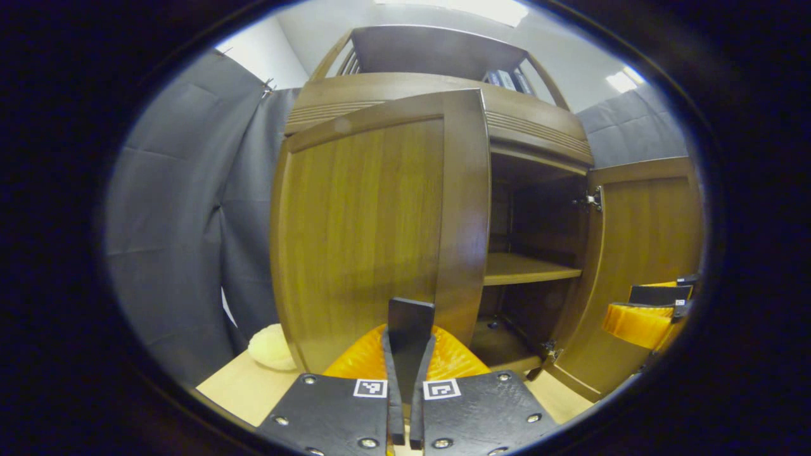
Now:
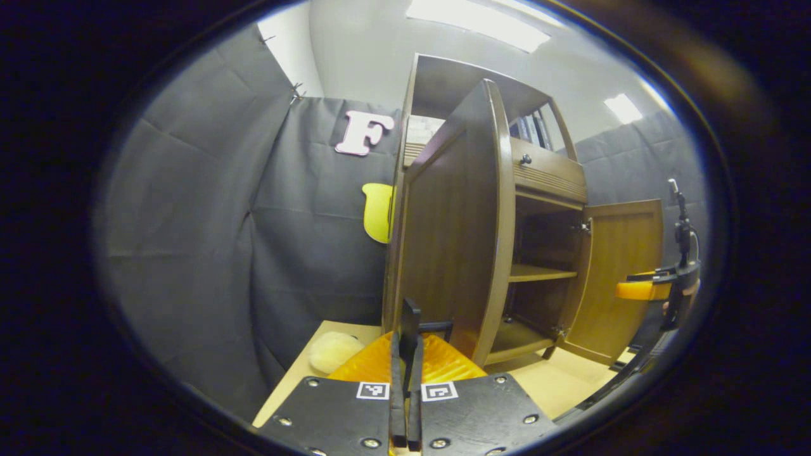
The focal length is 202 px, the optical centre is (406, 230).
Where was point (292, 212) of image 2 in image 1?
[257, 203]
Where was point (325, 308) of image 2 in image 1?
hidden
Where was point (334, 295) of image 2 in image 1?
hidden
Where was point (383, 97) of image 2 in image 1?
hidden
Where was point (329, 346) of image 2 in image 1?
[263, 338]
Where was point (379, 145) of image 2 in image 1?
hidden
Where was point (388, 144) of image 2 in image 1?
hidden
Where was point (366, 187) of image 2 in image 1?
hidden
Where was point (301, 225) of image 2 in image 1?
[265, 215]
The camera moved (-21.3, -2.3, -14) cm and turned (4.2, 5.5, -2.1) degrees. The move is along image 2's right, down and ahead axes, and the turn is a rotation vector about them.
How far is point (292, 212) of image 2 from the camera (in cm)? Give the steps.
Same point in image 1: (257, 203)
Lens distortion: too large to triangulate
Depth by eye ≈ 79.7 cm
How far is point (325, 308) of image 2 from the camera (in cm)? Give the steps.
Same point in image 1: hidden, so can't triangulate
Depth by eye ≈ 80.4 cm
